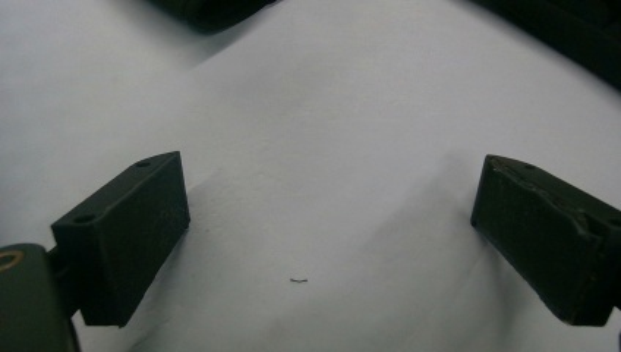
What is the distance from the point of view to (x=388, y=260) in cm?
9.5

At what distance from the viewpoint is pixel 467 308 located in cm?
8.9

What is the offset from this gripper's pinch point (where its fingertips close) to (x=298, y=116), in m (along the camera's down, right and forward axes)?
(-0.024, -0.014, 0.004)

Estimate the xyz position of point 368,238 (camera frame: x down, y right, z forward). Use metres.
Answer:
(0.019, 0.018, 0.097)

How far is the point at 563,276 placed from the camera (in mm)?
59

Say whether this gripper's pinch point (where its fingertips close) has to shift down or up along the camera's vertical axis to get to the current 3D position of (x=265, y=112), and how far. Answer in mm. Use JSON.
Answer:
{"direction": "up", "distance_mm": 25}

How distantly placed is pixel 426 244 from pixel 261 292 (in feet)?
0.169

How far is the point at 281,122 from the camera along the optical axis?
0.376 ft

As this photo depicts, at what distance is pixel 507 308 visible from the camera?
0.294 ft

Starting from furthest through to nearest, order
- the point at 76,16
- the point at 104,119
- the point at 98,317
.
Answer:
the point at 76,16, the point at 104,119, the point at 98,317

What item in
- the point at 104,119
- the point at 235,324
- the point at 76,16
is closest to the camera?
the point at 235,324

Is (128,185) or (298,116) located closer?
(128,185)

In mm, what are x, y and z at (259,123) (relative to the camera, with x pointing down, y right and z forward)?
(-19, -18, 114)

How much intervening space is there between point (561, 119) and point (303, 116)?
0.097 metres

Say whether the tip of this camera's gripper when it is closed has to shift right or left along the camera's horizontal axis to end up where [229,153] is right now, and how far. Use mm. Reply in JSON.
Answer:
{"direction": "left", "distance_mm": 38}

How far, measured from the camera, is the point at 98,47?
12.8 centimetres

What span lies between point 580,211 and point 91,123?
0.464 feet

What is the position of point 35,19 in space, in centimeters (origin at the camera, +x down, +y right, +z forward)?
(-6.6, -11.6, 13.4)

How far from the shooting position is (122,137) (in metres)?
0.111

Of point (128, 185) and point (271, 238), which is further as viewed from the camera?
point (271, 238)

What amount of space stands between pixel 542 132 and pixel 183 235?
0.426ft

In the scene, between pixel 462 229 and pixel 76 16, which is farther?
pixel 76 16

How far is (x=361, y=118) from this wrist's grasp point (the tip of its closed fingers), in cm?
2.5

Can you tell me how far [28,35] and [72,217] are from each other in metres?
0.120

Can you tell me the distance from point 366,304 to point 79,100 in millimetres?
123

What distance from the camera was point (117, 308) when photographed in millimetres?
62

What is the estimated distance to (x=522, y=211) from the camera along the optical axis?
6.9 centimetres
